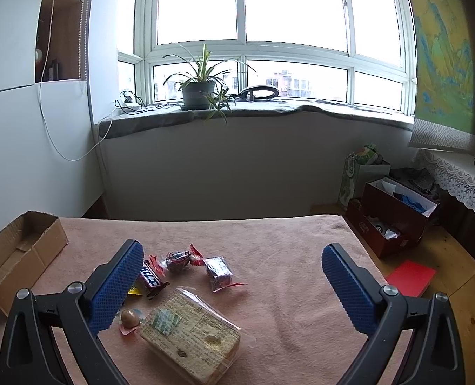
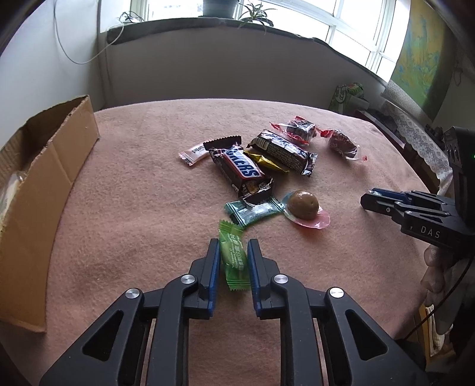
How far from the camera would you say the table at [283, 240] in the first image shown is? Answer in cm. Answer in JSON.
{"result_cm": 40.5}
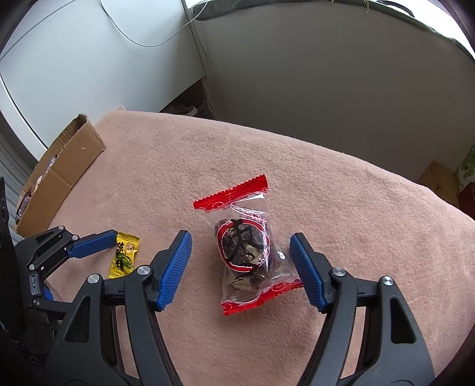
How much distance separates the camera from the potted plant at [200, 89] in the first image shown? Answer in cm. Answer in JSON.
{"result_cm": 77.6}
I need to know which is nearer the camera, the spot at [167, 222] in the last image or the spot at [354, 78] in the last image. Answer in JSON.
{"result": "spot at [167, 222] in the last image"}
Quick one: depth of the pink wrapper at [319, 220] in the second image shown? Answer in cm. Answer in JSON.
{"result_cm": 14.3}
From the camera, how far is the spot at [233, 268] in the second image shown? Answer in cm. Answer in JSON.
{"result_cm": 10.7}
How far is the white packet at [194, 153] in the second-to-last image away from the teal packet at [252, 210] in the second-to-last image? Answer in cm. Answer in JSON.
{"result_cm": 8.8}
